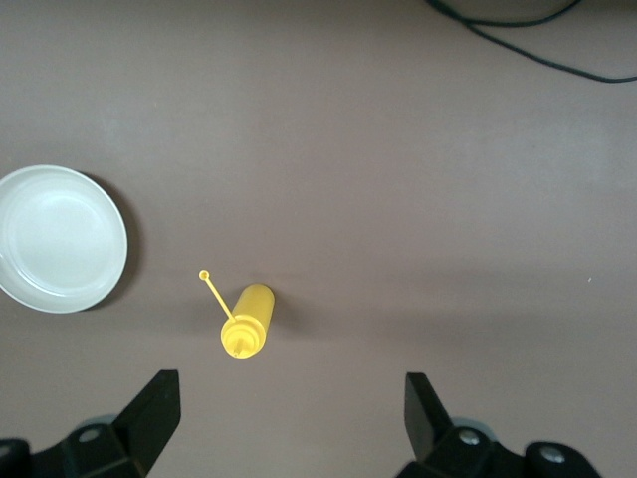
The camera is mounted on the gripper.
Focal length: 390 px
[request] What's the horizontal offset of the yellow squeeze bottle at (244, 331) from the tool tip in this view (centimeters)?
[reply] Left 6.7 cm
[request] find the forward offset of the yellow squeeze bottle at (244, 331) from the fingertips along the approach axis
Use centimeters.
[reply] 23.1 cm
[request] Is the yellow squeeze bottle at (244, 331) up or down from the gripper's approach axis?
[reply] Down
